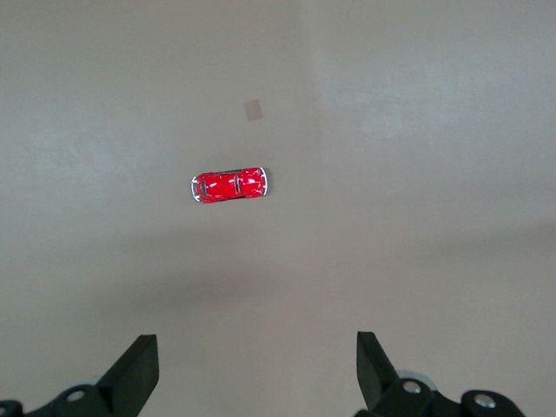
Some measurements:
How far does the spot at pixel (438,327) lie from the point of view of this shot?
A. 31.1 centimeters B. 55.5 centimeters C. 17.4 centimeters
B. 55.5 centimeters
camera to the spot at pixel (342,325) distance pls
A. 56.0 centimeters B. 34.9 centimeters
A. 56.0 centimeters
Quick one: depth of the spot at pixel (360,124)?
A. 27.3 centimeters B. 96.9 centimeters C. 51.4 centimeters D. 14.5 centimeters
C. 51.4 centimeters
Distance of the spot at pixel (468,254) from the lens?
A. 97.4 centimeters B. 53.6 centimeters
B. 53.6 centimeters
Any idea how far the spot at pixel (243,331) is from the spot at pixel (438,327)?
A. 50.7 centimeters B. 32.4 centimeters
B. 32.4 centimeters
